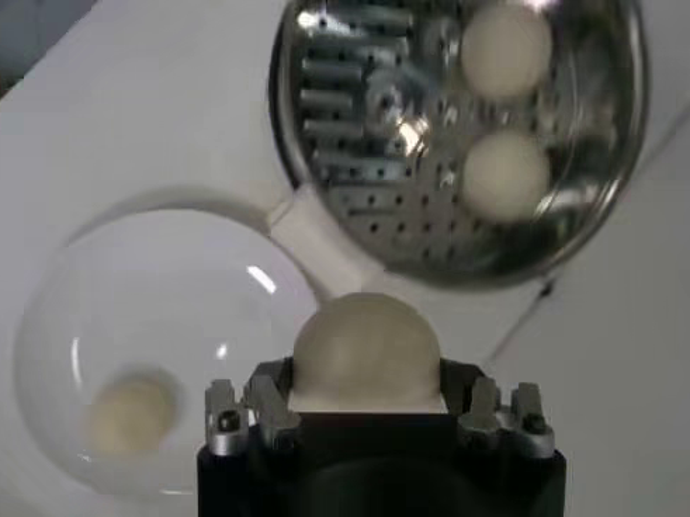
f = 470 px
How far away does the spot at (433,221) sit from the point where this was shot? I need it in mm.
410 millimeters
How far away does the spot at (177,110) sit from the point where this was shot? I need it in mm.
478 millimeters
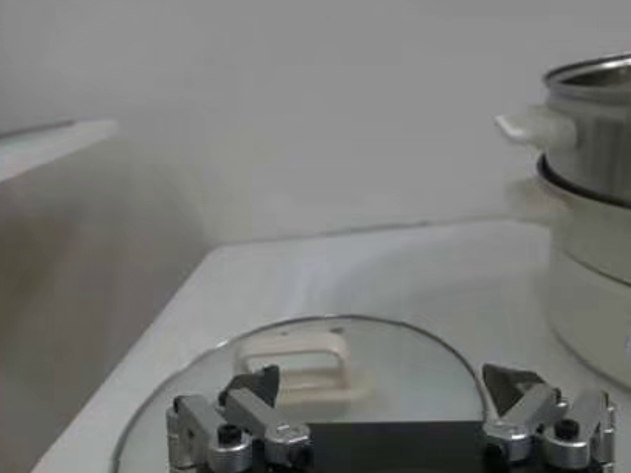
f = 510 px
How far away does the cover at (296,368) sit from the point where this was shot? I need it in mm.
382 millimeters
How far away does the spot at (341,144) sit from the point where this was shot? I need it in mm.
714 millimeters
